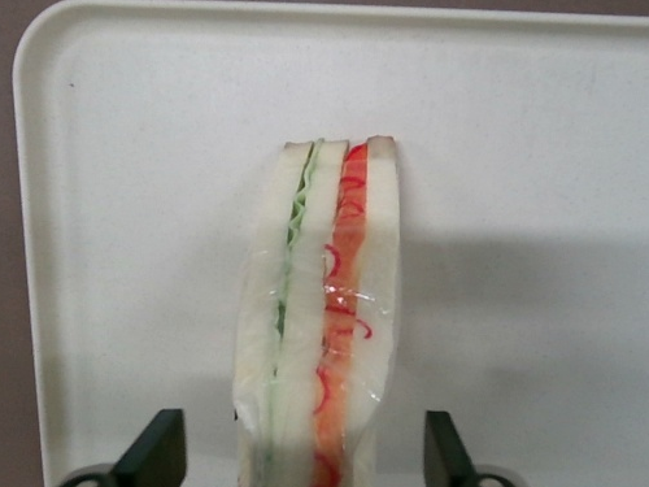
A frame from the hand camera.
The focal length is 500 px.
How far is the spot at (526, 25) from where the picture was taken? Reply in plain English. 7.8in or so.
Please report the distance between the lens and the spot at (334, 212). Reply in plain English. It's 7.1in away.
Where in the image do you see the sandwich, and how far from the camera (in inches)? (Use "N/A" if it's out of view.) (322, 348), 5.7in
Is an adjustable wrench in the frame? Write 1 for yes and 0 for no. 0
